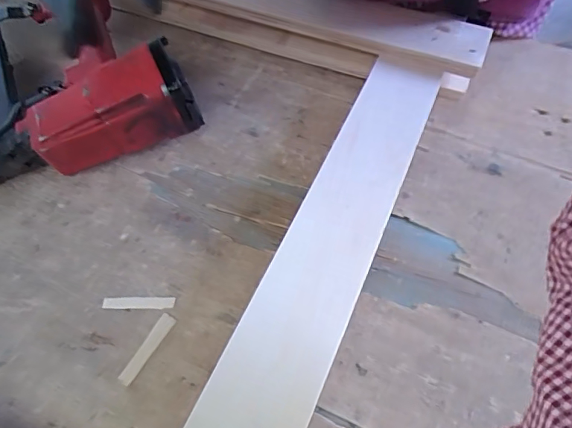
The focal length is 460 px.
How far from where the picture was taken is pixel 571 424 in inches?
7.41

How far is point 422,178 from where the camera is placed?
47.1 cm

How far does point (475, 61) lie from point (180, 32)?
0.350m

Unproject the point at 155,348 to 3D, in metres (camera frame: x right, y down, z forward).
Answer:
(-0.104, 0.108, 0.359)

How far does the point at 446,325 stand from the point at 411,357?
1.67 inches

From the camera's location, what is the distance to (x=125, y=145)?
430 mm

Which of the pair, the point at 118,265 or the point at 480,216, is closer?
the point at 118,265

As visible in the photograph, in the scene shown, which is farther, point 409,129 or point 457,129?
point 457,129

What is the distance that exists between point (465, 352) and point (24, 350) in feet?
1.153

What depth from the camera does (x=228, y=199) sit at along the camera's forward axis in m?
0.446

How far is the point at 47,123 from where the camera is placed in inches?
16.06

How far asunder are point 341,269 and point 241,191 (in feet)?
0.476

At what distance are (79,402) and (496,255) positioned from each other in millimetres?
371

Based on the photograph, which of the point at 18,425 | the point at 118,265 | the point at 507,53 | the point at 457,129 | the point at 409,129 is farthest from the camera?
the point at 507,53

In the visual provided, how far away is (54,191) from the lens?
434mm

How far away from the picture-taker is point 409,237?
0.432 meters

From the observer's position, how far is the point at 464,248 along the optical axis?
0.430 m

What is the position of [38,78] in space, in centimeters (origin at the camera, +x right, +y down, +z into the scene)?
(-31.9, -17.4, 57.0)

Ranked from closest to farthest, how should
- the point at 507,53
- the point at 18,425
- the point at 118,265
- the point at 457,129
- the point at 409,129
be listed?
the point at 18,425 < the point at 118,265 < the point at 409,129 < the point at 457,129 < the point at 507,53

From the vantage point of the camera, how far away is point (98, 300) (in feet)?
1.248

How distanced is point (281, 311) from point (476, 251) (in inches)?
8.01

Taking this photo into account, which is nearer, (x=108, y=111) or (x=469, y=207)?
(x=108, y=111)

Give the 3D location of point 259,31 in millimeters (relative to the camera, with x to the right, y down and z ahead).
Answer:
(-33, -219, 550)
